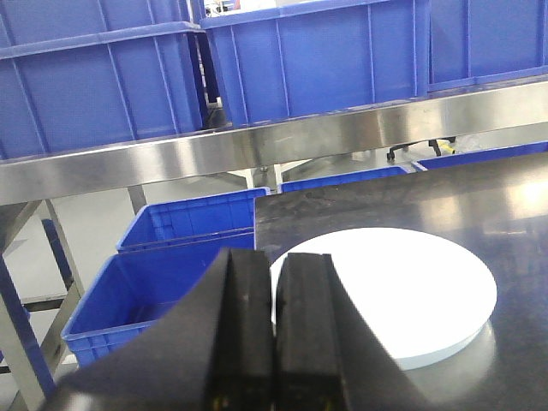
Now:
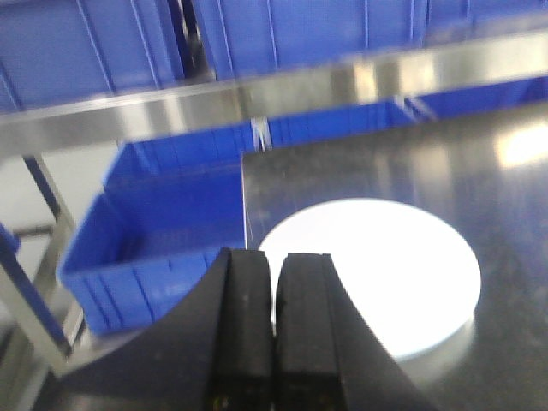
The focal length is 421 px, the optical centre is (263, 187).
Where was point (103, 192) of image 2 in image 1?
[116, 253]
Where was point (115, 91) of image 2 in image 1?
[137, 139]
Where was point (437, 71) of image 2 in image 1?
[442, 121]
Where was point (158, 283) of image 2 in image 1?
hidden
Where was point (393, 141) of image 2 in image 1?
[403, 185]
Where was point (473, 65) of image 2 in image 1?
[478, 115]
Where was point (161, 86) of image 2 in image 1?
[181, 134]
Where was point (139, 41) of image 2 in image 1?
[162, 93]
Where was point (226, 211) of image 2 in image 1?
hidden
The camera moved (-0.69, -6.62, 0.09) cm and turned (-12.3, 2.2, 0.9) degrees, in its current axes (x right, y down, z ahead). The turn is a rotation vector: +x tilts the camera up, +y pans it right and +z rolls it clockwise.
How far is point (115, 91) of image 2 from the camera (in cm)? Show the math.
In image 1: (137, 139)
Lens distortion: small
With the camera's turn undone = (137, 139) rotated by (12.3, -2.2, -0.9) degrees = (111, 45)
Disparity in y = 45 - 91 = -46 px
Pixels from centre = 45 - 187 = -142 px
Depth = (focal length * move down - pixels from centre * move ahead) / disparity = (421 * (-6.62) - (-142) * 0.09) / (-46) = (-2787.02 - (-12.78)) / (-46) = -2774.24 / (-46) = 60.3 cm
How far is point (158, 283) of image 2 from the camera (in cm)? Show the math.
In image 1: hidden, so can't triangulate
Depth by eye ~ 83.2 cm
